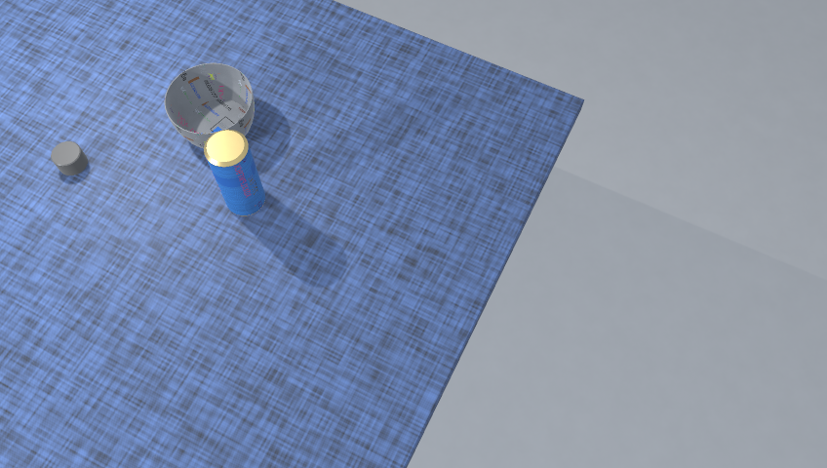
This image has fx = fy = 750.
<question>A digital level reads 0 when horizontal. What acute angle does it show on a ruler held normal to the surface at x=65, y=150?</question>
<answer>90°</answer>
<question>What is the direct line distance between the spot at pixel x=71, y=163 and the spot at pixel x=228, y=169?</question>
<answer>26.5cm</answer>
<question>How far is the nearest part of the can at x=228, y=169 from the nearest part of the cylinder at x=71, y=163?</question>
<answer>20.4cm</answer>
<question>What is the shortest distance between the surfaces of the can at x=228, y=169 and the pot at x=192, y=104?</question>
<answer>4.7cm</answer>
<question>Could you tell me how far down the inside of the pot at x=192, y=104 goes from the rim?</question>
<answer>6.2cm</answer>
